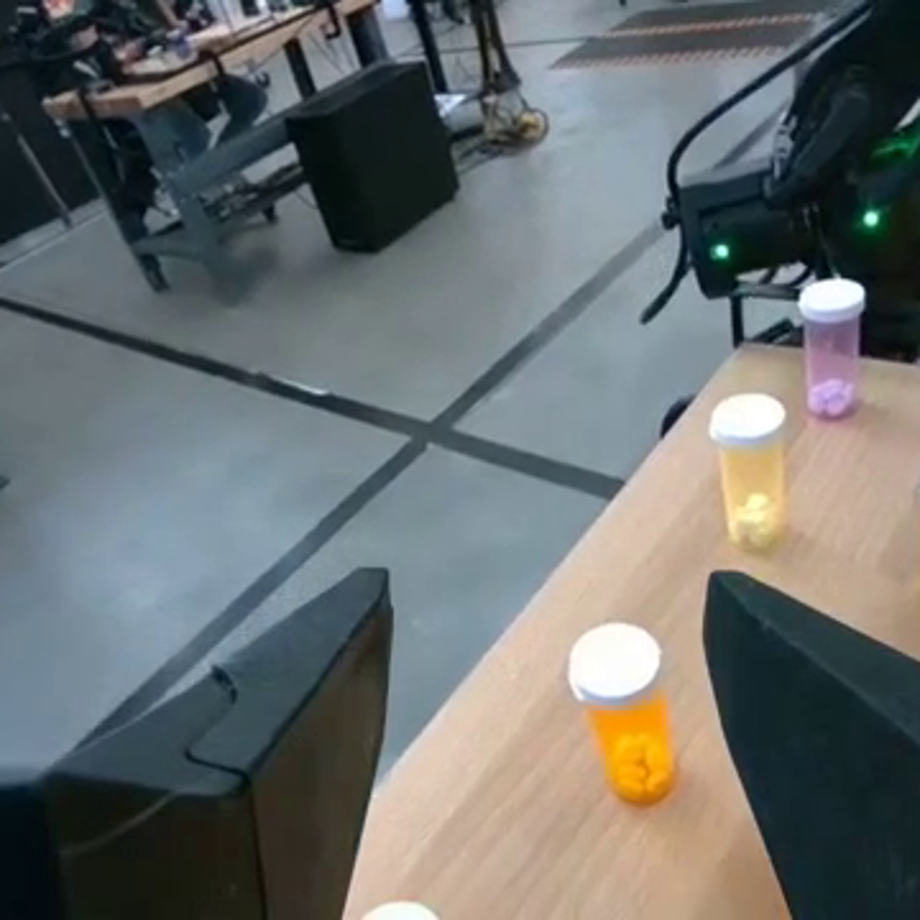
If you stood behind the camera looking the way it points, which hand would be on the side of the pink bottle at pixel (831, 297): left or right? -> Right.
If this photo were mirrored left-to-right, would the pink bottle at pixel (831, 297) then appear to the right of the yellow medicine bottle at pixel (617, 660)? -> No.
If the image were mistakenly rotated a full 360 degrees, which side of centre would the yellow medicine bottle at pixel (617, 660) land on, left or right? -> Right.
A robot must reject the incorrect claim about distance to the camera. Which does it reject: the pink bottle at pixel (831, 297) is nearer or the yellow medicine bottle at pixel (617, 660) is nearer? -> The pink bottle is nearer.
